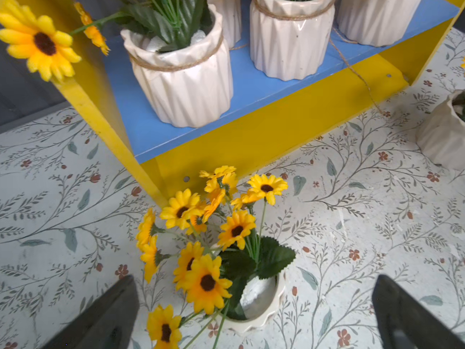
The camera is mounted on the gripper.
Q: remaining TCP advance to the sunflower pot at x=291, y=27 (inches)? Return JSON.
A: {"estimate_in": 8}
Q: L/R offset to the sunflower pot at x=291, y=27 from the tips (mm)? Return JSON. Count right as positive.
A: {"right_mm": 36}
